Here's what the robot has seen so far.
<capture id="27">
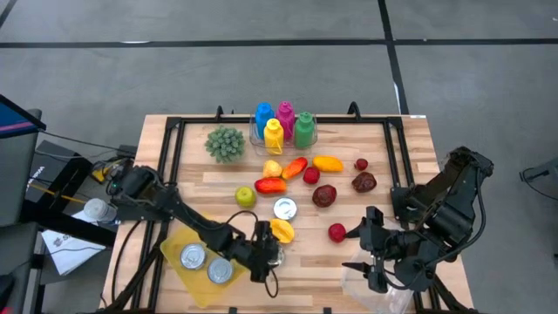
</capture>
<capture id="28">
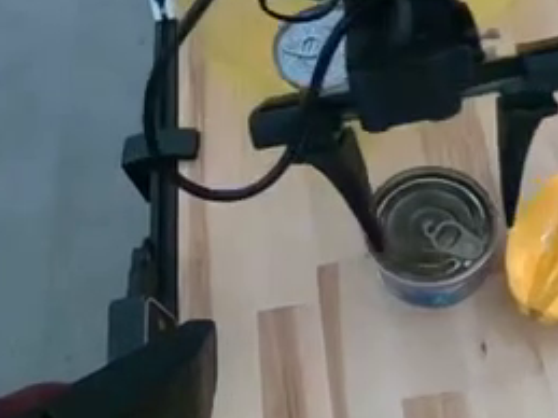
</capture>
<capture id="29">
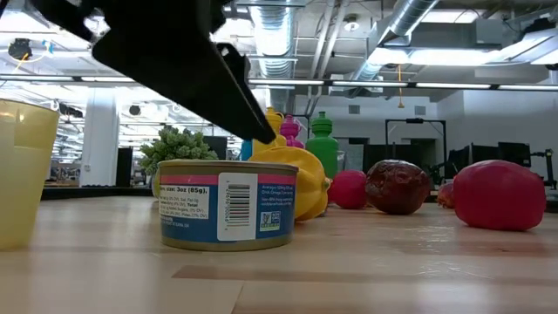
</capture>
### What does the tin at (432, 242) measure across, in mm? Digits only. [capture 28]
70

